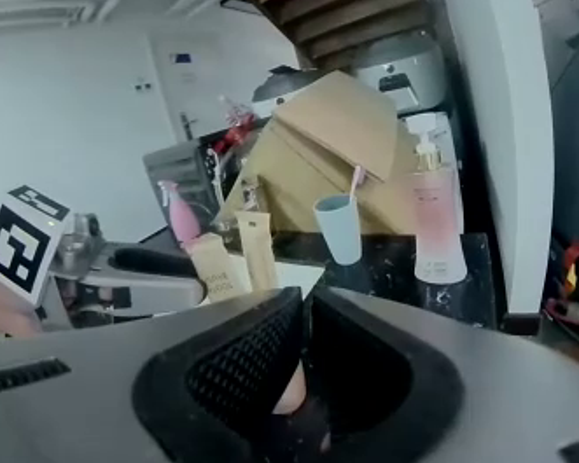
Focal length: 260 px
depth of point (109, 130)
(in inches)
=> approximately 82.5 inches
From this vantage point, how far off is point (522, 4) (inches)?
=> approximately 11.6 inches
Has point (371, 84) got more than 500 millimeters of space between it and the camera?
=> yes
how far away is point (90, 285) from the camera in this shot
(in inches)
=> approximately 8.0 inches
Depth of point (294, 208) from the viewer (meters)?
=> approximately 0.657 meters
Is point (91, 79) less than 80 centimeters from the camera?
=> no
